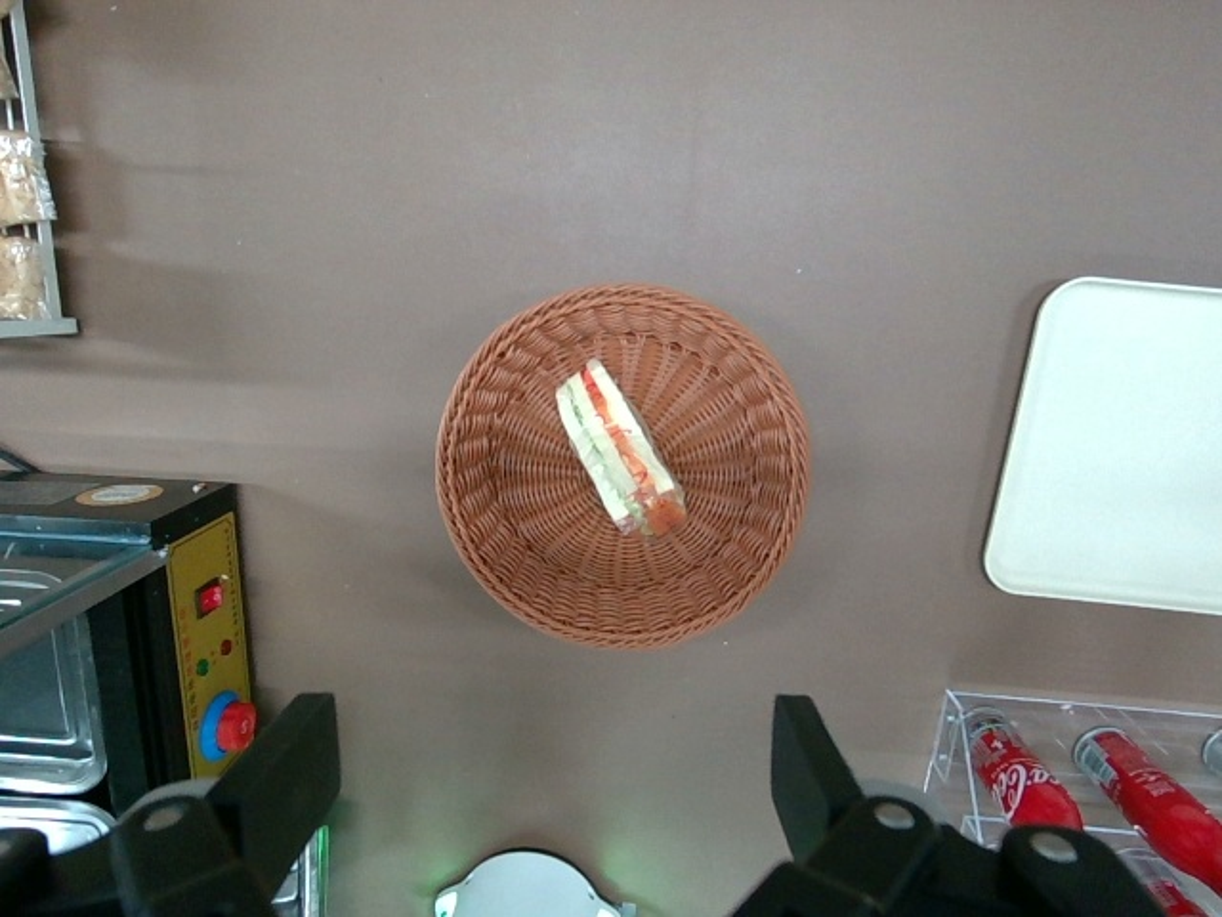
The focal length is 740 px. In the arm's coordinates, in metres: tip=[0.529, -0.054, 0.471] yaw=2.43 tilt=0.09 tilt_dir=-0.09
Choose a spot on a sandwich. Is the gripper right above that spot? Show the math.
Sandwich: at (619, 451)
Going straight down, the gripper lands at: (633, 427)
Error right in the picture ≈ -0.010 m
Error up in the picture ≈ -0.016 m
Picture right, in the arm's axes = (cos(yaw), sin(yaw)) = (cos(2.43), sin(2.43)) = (-0.757, 0.653)
Picture up, in the arm's axes = (-sin(yaw), cos(yaw)) = (-0.653, -0.757)
Move = error right × picture right + error up × picture up = -0.010 × (-0.757, 0.653) + (-0.016) × (-0.653, -0.757) = (0.018, 0.006) m
Goal = tip + move = (0.529, -0.054) + (0.018, 0.006) = (0.547, -0.048) m
Length of the move = √(0.018² + 0.006²) = 0.019 m
Lined up (within 0.02 m)? 0.019 < 0.02, so yes
